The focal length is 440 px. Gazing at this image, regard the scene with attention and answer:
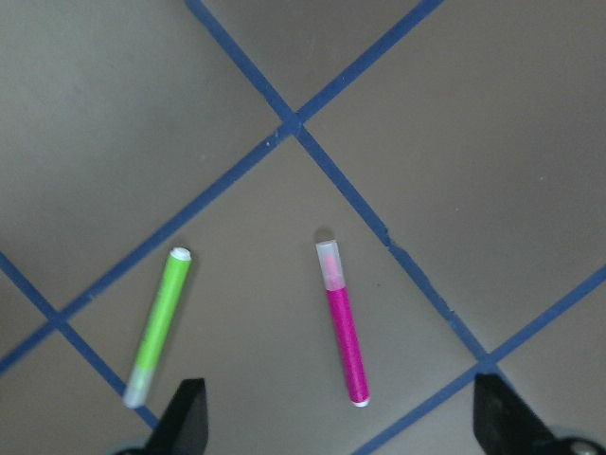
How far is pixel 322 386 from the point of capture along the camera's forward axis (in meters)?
0.35

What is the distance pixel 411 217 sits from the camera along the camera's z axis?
1.067ft

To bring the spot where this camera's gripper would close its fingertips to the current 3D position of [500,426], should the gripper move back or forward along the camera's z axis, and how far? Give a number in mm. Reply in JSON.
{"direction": "back", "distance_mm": 35}

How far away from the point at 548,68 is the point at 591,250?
0.447 feet

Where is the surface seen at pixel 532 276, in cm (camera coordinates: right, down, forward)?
(17.0, 3.6, 33.0)

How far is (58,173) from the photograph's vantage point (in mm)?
327

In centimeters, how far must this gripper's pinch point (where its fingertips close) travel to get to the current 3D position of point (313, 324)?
18.0

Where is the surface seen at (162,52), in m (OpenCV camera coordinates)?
(-0.101, -0.124, 0.312)

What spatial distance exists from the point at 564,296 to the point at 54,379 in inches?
15.90

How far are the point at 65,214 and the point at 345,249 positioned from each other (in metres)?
0.21

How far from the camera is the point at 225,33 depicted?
30.9 cm

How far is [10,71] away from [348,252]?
279 mm

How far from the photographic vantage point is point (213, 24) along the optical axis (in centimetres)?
30.8

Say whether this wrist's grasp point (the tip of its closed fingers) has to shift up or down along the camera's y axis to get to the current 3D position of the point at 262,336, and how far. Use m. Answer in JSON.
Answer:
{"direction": "down", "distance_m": 0.027}

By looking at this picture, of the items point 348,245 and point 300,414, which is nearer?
point 348,245

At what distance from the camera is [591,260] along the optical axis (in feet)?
1.07

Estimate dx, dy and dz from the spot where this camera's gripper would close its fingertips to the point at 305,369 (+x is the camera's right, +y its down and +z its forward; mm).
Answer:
(-11, 53, 185)

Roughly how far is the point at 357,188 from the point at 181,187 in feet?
0.43

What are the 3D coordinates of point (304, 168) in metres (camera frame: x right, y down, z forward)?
(0.000, -0.043, 0.322)

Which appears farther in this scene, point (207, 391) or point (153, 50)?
point (207, 391)

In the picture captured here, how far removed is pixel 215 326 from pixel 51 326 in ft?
0.43

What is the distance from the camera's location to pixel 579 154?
1.034 ft

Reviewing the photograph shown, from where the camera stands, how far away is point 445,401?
1.139 feet

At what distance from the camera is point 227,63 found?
0.31 meters
